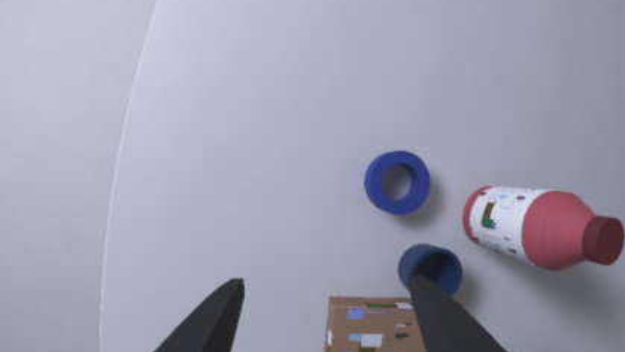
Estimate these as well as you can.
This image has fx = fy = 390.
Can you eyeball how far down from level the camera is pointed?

about 84 degrees

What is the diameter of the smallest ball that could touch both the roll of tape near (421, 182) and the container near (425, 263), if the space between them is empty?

about 0.032 m

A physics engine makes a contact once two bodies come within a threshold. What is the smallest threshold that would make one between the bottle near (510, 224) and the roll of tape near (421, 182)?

about 0.047 m

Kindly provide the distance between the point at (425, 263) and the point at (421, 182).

about 0.074 m

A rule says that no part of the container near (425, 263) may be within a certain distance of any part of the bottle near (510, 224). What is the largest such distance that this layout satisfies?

about 0.029 m

